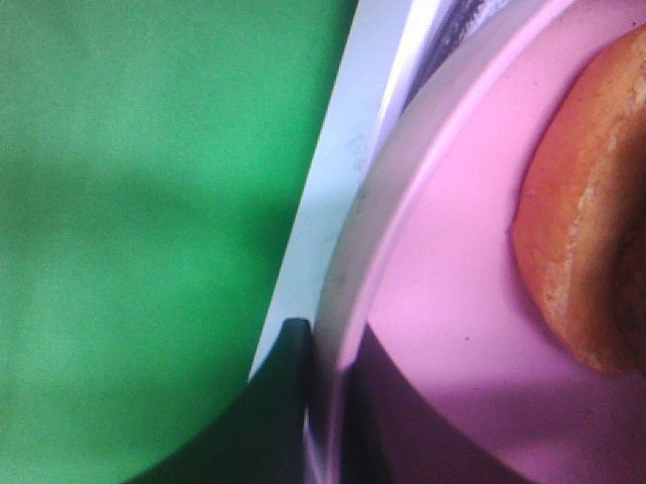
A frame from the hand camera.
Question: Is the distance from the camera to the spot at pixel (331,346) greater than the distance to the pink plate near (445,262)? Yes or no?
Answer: no

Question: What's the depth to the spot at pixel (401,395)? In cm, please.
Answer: About 8.4 centimeters.

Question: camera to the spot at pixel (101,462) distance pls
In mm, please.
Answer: 163 millimeters or so.

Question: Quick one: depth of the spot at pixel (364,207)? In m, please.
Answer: 0.098 meters, roughly.

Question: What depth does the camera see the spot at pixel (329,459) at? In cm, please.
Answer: Depth: 9.4 centimeters.

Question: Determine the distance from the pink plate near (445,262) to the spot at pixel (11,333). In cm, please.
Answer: My estimate is 12.0 centimeters.

